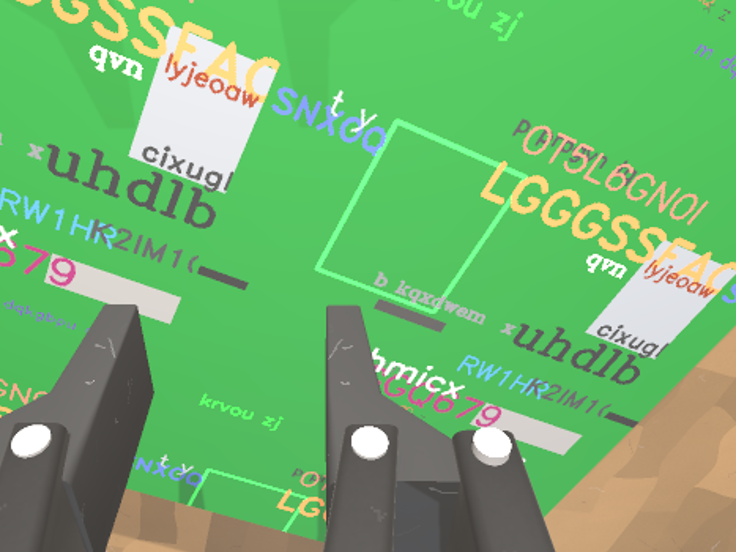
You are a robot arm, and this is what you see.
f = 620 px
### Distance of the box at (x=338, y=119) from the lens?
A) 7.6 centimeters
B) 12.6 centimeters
B

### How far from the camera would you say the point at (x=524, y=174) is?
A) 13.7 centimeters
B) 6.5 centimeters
A

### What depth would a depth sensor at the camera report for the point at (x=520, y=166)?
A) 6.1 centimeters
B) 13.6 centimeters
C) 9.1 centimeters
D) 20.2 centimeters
B

